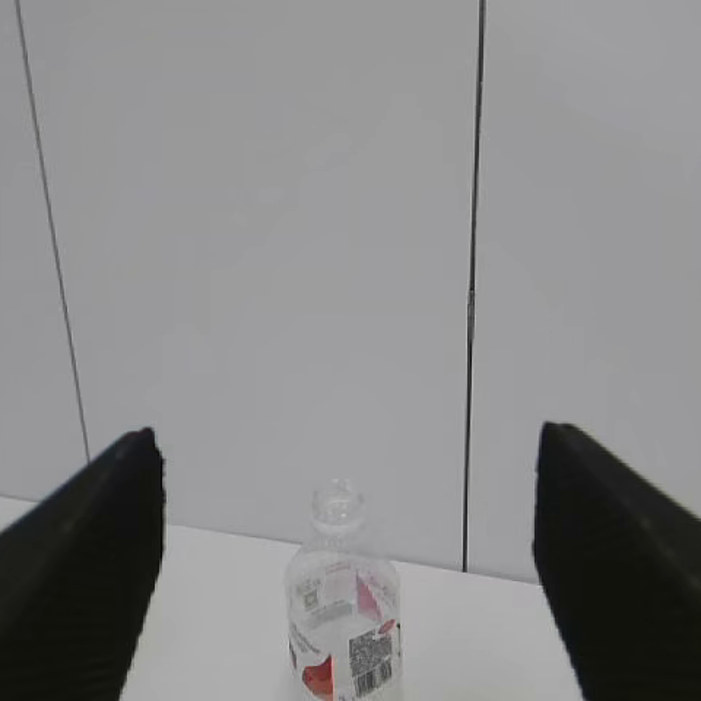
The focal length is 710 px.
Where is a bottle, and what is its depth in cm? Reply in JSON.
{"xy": [342, 608], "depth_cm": 39.8}
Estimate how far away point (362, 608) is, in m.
0.399
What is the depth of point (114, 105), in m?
0.588
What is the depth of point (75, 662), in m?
0.085
